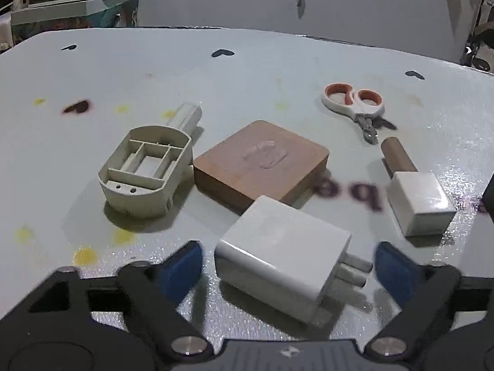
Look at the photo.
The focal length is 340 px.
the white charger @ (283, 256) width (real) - 0.05 m.
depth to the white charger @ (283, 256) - 0.14 m.
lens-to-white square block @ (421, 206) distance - 0.19 m.
